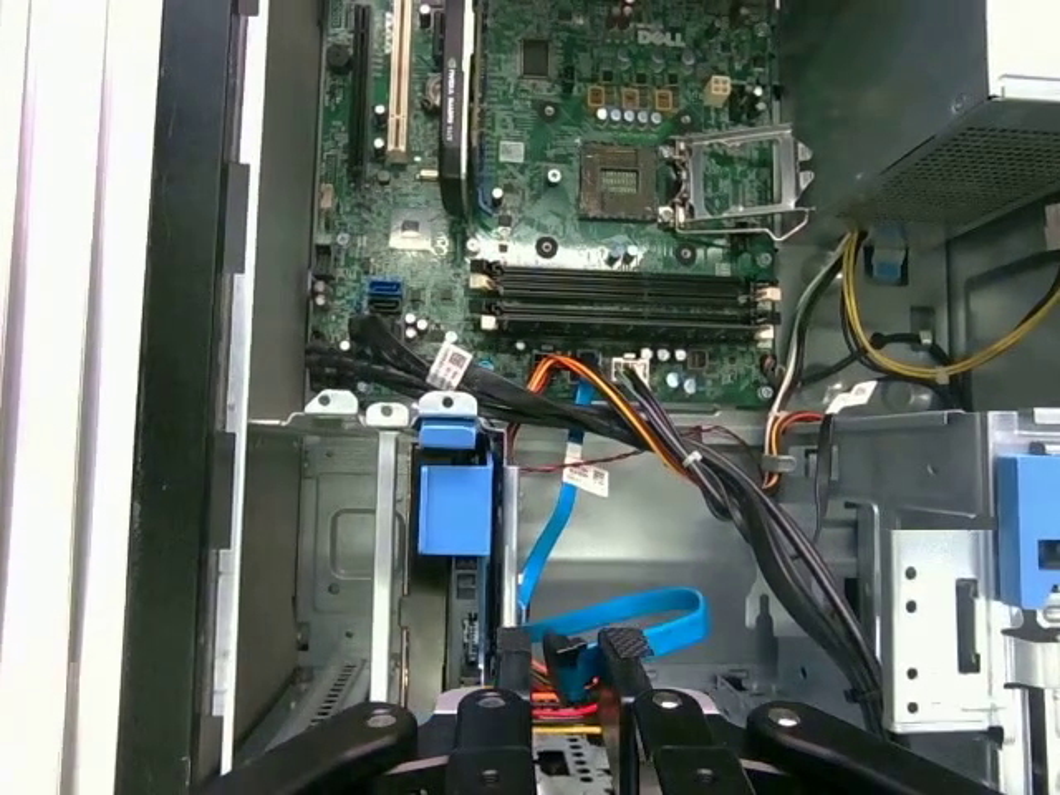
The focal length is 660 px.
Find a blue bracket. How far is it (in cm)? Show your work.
Position in the image: (1029, 479)
Edges: (1027, 456), (1027, 608)
Apparent size = 608 - 456 = 152 px
Physical size: about 4.5 cm
Distance from the camera = focal length * physical size / apparent size = 660 * 4.5 / 152 = 19.5 cm
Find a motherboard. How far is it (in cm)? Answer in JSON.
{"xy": [547, 173], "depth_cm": 34.9}
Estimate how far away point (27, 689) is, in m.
0.324
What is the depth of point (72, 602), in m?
0.329
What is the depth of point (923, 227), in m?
0.339
